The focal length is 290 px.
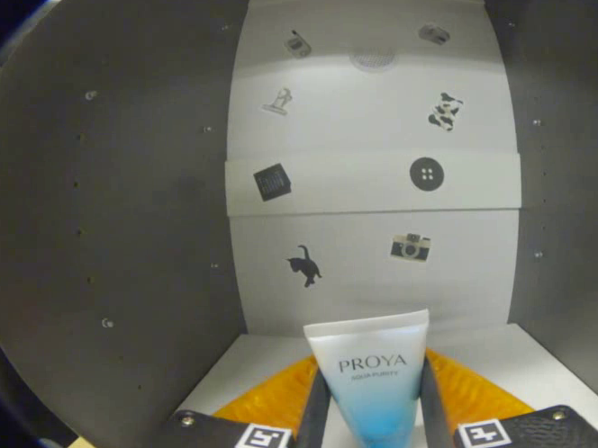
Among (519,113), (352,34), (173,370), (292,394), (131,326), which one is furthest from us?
(352,34)

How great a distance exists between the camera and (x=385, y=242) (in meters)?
0.311

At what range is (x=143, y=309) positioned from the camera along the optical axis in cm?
20.0

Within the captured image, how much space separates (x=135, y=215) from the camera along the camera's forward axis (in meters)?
0.205

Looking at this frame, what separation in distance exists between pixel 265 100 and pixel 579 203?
0.355 m

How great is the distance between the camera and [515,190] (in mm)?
267

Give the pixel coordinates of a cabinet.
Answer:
[89,200]

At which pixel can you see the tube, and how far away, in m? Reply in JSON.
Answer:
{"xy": [370, 380], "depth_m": 0.103}

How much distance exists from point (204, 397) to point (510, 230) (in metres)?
0.379

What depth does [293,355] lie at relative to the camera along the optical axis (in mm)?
290

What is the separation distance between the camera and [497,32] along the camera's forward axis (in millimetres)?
248

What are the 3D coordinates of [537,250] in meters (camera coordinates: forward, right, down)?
(0.230, 0.241, 0.029)

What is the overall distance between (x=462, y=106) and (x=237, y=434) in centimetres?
37.3

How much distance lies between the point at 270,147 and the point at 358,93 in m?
0.125

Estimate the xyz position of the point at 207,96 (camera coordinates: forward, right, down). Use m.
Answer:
(0.294, -0.112, -0.161)

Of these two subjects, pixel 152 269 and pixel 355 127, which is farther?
pixel 355 127

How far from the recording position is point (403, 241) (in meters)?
0.306

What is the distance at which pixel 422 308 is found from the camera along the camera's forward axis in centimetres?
30.6

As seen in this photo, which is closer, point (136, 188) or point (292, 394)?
point (292, 394)
